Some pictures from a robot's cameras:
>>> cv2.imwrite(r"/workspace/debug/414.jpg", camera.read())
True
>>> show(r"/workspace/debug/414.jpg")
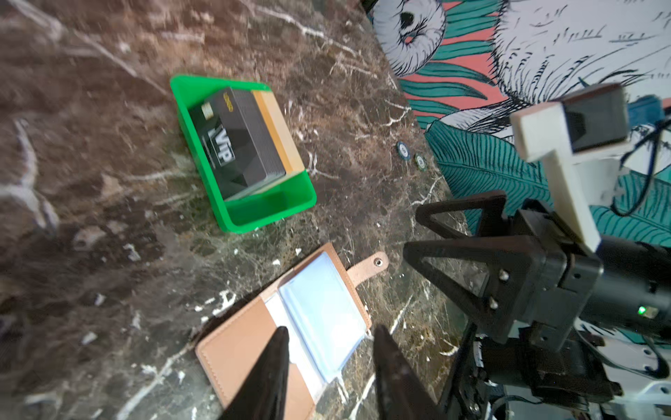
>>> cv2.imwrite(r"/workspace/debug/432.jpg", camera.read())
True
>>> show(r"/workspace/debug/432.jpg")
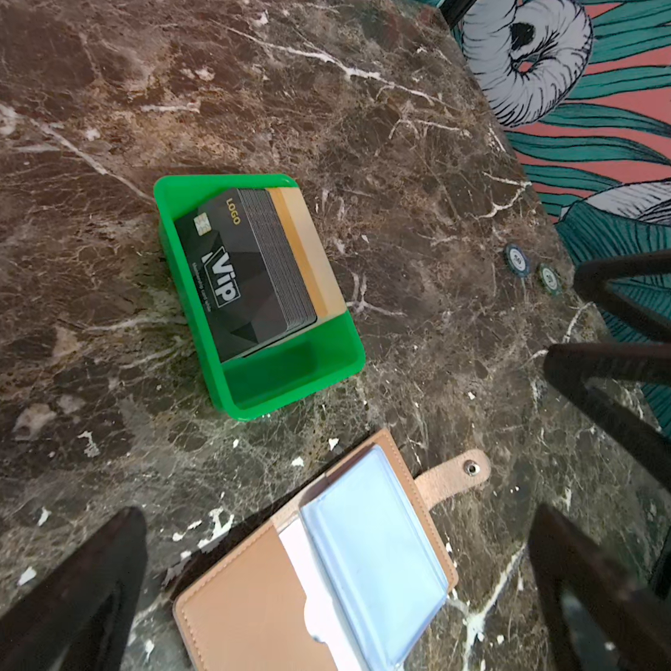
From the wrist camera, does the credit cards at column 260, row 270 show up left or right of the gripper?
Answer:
Left.
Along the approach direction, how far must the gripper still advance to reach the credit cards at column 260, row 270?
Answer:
150 mm.
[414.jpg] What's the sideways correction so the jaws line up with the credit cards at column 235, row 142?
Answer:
78 mm to the left.
